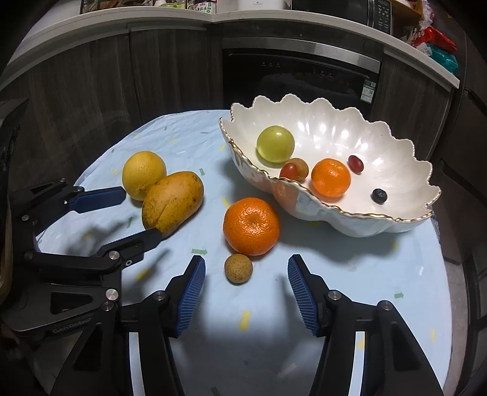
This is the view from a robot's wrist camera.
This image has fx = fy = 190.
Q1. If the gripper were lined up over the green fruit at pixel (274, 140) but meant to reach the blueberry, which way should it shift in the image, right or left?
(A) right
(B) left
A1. A

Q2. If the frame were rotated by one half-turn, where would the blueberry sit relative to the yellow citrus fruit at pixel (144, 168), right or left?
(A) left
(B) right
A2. A

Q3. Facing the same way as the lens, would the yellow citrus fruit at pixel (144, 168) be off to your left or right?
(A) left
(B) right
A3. A

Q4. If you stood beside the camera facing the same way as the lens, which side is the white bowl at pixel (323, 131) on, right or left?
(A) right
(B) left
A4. A

